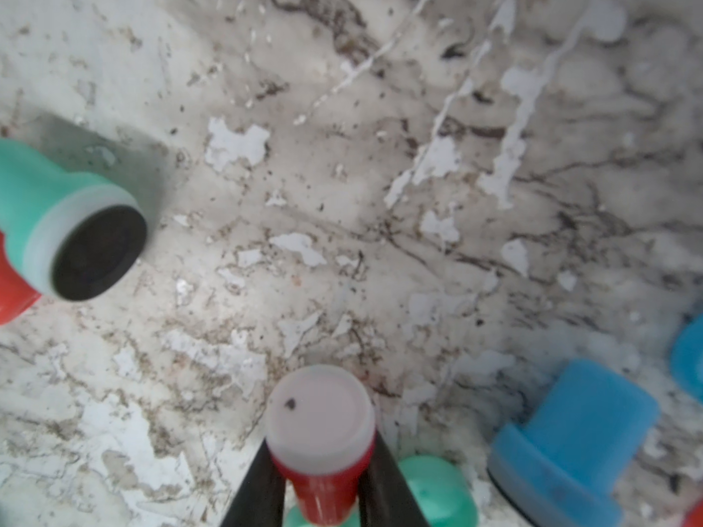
Q1. Do we move right or left to line up with the blue stamp at pixel (577,452)? Use a full sentence.
A1. To bring the tool in line with the blue stamp at pixel (577,452), nudge it right.

Q2. Please estimate the fingertips' distance from the red stamp at pixel (323,487). Use a full sentence.
A2. The Euclidean distance from the gripper fingertips to the red stamp at pixel (323,487) is 2.1 cm.

Q3. How long is a straight line from the fingertips to the frosted white cap at pixel (320,422)? Use a full sentence.
A3. Distance from the claw tips to the frosted white cap at pixel (320,422) is estimated at 2.6 cm.

Q4. left shift needed to align gripper with the teal cap at pixel (445,498)? (Y/N)
A4. N

